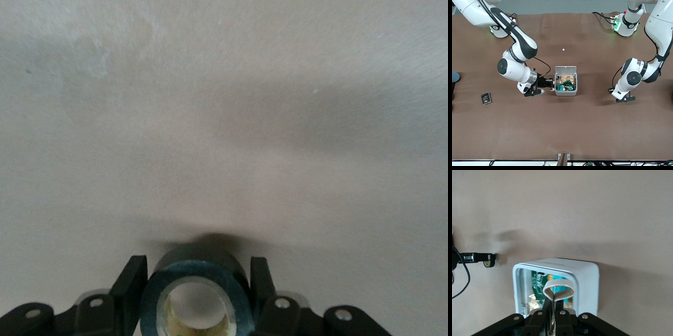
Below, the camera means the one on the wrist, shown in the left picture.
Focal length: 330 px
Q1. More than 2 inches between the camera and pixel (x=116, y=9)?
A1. yes

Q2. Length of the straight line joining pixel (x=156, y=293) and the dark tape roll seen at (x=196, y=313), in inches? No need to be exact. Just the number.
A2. 2

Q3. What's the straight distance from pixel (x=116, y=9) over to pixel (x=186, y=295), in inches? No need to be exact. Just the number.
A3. 6

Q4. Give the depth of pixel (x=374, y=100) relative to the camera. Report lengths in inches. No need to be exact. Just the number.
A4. 6

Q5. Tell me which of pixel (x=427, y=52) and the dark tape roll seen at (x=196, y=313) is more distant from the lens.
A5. dark tape roll seen at (x=196, y=313)

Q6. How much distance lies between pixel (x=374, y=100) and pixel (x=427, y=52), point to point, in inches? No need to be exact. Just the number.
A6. 1

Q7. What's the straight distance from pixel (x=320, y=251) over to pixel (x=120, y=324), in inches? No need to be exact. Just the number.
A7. 4

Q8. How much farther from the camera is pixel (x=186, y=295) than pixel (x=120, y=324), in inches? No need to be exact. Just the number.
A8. 2

